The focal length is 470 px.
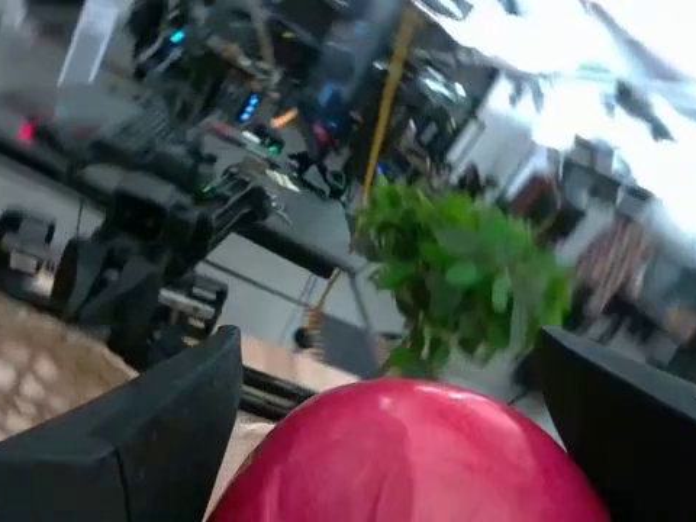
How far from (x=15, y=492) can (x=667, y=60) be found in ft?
15.32

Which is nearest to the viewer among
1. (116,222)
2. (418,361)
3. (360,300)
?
(116,222)

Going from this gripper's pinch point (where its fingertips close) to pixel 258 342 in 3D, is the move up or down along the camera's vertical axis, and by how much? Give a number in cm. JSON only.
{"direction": "down", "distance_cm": 12.4}

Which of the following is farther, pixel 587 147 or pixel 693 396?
pixel 587 147

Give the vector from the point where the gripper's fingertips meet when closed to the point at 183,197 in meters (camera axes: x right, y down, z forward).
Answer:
(-0.154, -0.074, 0.298)

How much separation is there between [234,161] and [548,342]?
1.10 m

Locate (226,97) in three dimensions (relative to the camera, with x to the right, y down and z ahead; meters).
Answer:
(-0.963, -1.298, 3.745)

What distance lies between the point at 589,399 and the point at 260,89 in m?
4.03

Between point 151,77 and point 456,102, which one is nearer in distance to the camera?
point 151,77

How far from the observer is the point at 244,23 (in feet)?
11.74

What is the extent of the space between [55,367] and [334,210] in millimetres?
947

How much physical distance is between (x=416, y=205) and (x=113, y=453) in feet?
1.45

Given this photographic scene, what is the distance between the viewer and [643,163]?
3873 mm

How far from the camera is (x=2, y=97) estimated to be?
2.914ft

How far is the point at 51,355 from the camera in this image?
14.38 inches

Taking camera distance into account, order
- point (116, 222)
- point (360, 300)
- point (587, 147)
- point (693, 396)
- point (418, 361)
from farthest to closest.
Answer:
point (587, 147) → point (360, 300) → point (418, 361) → point (116, 222) → point (693, 396)

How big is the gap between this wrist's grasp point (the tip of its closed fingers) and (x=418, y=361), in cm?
38.5

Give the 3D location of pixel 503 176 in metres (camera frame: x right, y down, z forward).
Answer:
(1.472, -0.800, 4.414)

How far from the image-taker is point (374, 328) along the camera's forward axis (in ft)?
10.47

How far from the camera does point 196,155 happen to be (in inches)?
18.18

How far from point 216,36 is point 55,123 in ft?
10.06

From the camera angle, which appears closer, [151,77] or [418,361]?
[418,361]

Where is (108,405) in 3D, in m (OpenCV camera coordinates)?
(-0.035, 0.021, 0.068)

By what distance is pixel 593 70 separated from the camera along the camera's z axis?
3954 mm

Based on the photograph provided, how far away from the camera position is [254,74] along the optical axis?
3743mm

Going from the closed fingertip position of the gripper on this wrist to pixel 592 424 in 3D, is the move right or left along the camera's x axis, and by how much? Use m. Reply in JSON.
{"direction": "right", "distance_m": 0.034}

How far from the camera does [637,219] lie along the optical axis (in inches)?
152.53
